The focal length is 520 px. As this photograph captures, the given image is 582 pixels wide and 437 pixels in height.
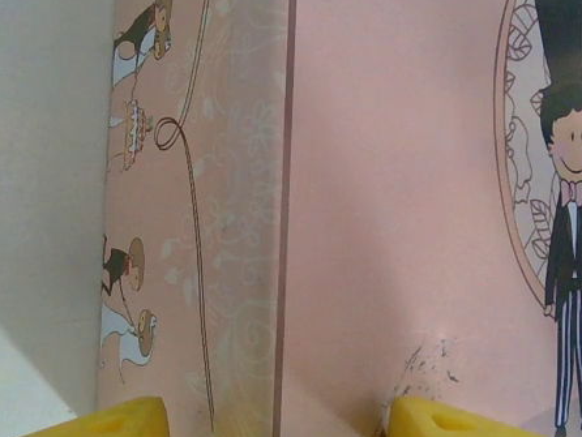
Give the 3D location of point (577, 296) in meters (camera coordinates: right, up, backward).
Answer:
(0.079, -0.022, -0.144)

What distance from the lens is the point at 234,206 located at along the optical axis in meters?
0.091

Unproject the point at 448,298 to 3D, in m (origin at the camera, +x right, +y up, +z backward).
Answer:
(0.033, -0.017, -0.109)

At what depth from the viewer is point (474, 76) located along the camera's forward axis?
116 mm

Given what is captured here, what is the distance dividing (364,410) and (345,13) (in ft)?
0.235

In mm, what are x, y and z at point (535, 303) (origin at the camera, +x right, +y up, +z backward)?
(61, -21, -130)

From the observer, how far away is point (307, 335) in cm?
8.5

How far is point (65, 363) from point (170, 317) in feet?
0.171

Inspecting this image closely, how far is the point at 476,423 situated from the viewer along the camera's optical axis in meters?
0.078

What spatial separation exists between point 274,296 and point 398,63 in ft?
0.171

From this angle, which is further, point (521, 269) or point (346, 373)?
point (521, 269)

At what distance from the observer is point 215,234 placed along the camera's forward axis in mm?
95

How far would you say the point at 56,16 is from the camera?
0.140 m

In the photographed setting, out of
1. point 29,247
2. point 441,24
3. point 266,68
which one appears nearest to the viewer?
point 266,68

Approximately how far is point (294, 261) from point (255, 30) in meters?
0.040

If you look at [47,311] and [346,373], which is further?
[47,311]

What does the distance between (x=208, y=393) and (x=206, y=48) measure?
0.067 meters

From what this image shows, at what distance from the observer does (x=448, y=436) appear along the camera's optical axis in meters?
0.074

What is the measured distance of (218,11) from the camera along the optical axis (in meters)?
0.099

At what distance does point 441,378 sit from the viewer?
0.352ft

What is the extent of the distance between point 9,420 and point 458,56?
14.2cm

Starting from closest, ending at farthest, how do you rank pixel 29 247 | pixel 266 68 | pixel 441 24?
pixel 266 68
pixel 441 24
pixel 29 247

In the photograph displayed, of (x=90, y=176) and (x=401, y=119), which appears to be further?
(x=90, y=176)
